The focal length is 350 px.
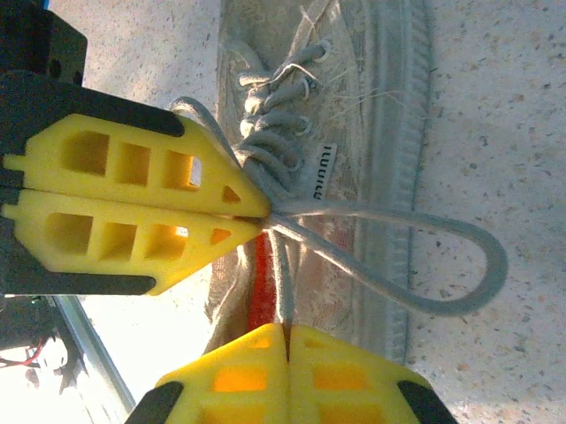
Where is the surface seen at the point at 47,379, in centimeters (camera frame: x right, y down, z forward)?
(-28.9, 20.0, 41.8)

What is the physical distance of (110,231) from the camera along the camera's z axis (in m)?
0.092

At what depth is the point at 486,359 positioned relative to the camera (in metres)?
0.136

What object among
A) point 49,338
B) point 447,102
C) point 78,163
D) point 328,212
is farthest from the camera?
point 49,338

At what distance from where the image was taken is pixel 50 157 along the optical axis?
82 millimetres

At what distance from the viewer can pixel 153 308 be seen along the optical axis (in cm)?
28.6

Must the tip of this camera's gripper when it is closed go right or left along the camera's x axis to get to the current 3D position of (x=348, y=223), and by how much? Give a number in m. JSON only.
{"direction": "right", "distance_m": 0.022}

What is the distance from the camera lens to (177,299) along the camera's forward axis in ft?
0.871

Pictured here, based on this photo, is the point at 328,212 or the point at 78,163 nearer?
the point at 78,163

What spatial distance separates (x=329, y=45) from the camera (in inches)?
5.27

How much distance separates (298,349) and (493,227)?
0.340ft

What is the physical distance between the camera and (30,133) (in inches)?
3.12

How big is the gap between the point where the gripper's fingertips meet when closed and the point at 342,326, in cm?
3.8

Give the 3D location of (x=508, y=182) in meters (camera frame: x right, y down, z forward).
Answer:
(0.088, -0.013, 0.134)

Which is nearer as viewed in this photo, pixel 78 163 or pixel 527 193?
pixel 78 163

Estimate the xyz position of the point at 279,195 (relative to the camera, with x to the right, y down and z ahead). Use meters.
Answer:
(-0.002, -0.007, 0.120)

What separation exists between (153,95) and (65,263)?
249 millimetres

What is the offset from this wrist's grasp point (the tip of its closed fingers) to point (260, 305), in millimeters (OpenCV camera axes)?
(-11, 0, 42)

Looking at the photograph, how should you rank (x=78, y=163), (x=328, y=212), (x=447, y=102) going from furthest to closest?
(x=447, y=102) → (x=328, y=212) → (x=78, y=163)

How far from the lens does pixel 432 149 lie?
6.02 inches

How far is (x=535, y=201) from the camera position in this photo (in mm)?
129

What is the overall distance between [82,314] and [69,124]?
35.8 cm

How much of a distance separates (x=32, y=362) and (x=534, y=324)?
541 millimetres

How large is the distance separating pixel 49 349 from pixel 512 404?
18.59 inches

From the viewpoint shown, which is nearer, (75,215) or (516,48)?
(75,215)

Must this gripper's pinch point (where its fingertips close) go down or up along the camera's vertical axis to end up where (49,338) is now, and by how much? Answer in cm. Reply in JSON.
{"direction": "down", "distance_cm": 11.4}

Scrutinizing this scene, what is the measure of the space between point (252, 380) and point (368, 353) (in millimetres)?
25
